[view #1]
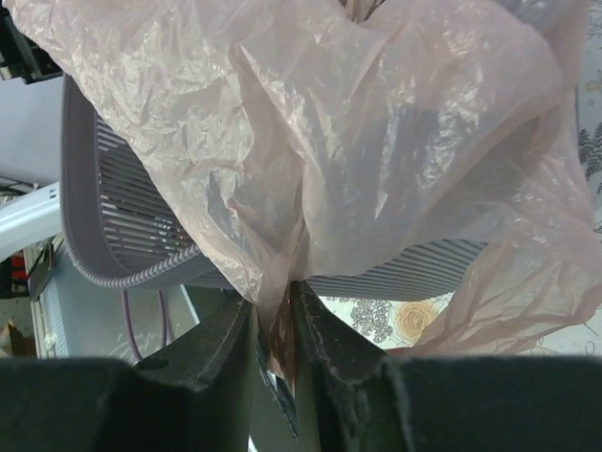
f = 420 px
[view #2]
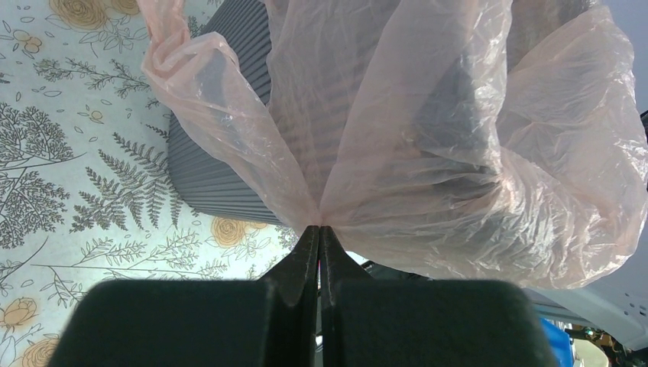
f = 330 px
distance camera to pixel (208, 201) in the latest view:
28 cm
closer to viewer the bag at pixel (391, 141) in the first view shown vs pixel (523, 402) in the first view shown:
pixel (523, 402) in the first view shown
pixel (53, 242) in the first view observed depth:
92 cm
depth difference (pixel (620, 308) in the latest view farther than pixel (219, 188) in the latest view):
22 cm
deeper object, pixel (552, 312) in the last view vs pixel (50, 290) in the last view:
pixel (552, 312) in the last view
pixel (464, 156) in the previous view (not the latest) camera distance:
12 cm
